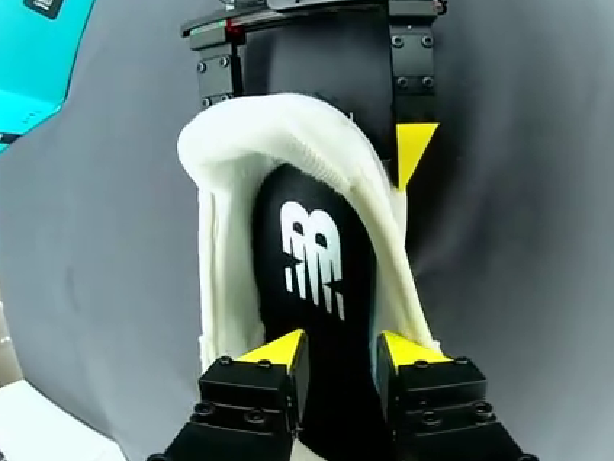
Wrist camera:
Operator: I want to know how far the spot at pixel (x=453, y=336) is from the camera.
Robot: around 0.169 m
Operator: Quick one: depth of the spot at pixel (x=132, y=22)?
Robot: around 0.213 m
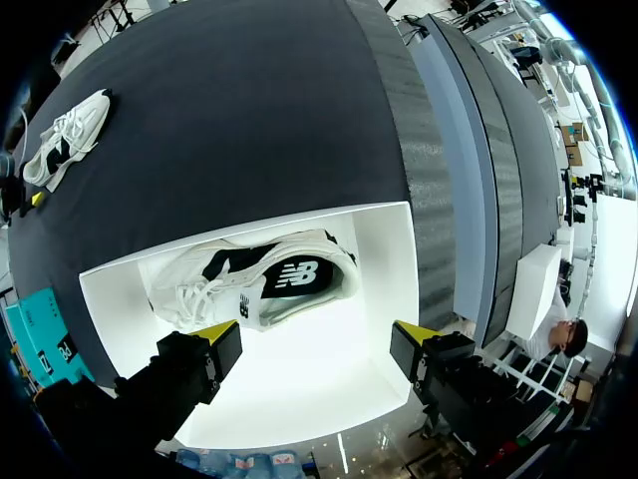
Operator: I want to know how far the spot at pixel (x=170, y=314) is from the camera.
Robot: around 0.212 m
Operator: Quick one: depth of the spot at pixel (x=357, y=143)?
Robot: around 0.314 m
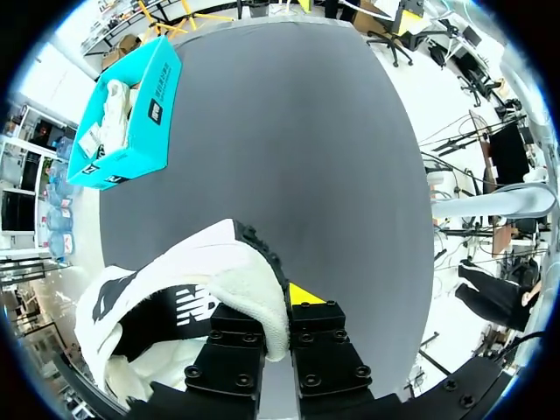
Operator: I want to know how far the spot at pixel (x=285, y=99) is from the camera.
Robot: around 0.397 m
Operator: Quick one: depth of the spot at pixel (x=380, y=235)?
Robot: around 0.383 m
